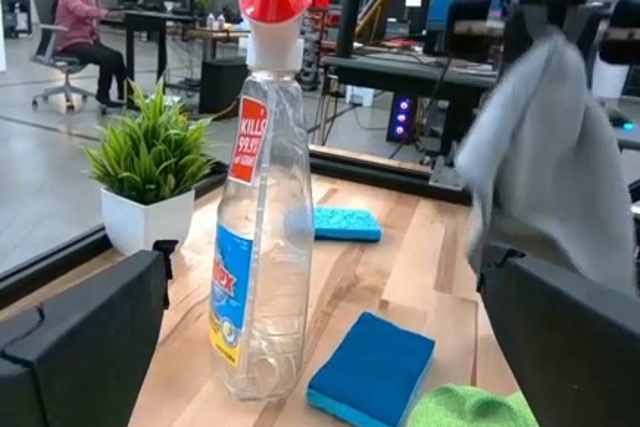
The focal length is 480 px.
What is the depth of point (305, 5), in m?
0.248
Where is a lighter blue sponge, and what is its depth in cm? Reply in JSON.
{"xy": [343, 224], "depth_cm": 56.5}
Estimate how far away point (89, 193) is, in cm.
270.4
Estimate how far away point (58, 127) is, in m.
3.866
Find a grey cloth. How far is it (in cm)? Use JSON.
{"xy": [539, 152], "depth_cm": 24.3}
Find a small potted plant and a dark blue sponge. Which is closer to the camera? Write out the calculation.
Small potted plant: at (150, 162), depth ≈ 43.1 cm
Dark blue sponge: at (365, 382), depth ≈ 32.0 cm
Depths: 32.0 < 43.1
Closer to the camera: dark blue sponge
